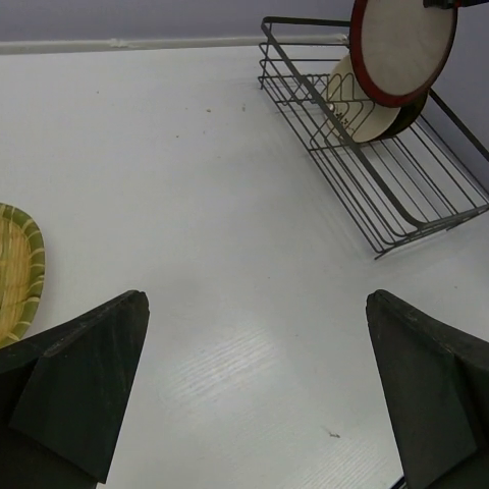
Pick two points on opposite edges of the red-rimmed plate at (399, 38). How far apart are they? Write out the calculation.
True size ~ 13.9 cm
Edges: (350, 53), (449, 53)
Size in the image = 449 - 350 = 99 px
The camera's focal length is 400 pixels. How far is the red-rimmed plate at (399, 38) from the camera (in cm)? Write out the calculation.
Distance = focal length * true size / size in the image = 400 * 13.9 / 99 = 56.2 cm
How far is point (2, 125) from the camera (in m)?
0.474
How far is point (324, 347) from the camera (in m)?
0.460
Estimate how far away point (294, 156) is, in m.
0.622
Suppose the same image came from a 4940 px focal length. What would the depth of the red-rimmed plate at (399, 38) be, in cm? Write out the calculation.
Distance = focal length * true size / size in the image = 4940 * 13.9 / 99 = 693.6 cm
